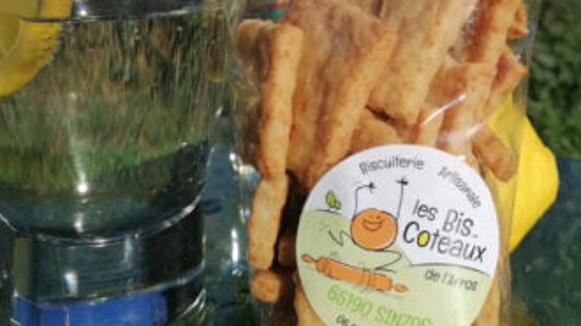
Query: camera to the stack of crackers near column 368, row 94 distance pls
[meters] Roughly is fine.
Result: 0.44 m
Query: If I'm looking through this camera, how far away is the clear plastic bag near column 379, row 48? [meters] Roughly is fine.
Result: 0.44 m
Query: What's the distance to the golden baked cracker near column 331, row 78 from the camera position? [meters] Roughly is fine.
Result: 0.44 m
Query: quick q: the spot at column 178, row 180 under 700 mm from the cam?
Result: Yes
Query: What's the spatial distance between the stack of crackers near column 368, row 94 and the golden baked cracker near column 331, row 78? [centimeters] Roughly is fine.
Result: 1 cm
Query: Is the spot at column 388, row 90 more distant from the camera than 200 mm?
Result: Yes
